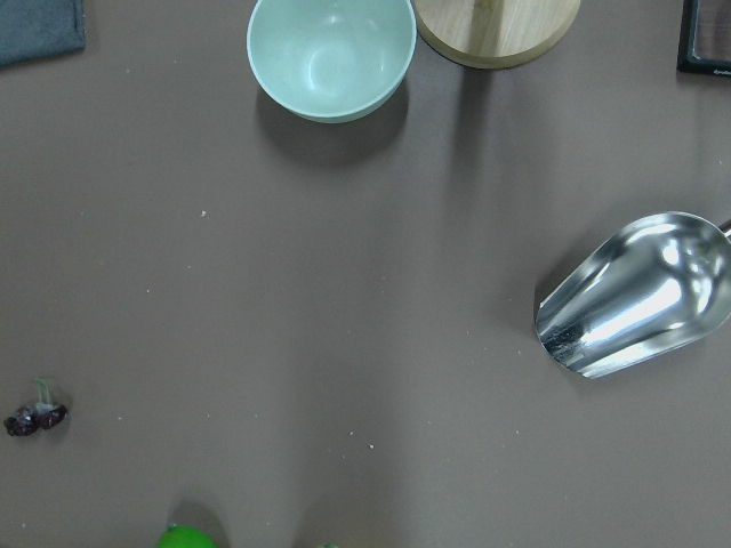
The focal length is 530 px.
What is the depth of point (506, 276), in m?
0.439
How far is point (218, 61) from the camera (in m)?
0.484
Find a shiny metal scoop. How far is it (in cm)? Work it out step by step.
Location: (651, 291)
Edge pixels: (616, 234), (662, 352)
Apparent size = sqrt((662 - 616)^2 + (352 - 234)^2) = 127 px
Physical size ≈ 9.5 cm
Distance from the camera = focal length * physical size / apparent size = 530 * 9.5 / 127 = 39.6 cm
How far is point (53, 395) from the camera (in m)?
0.468
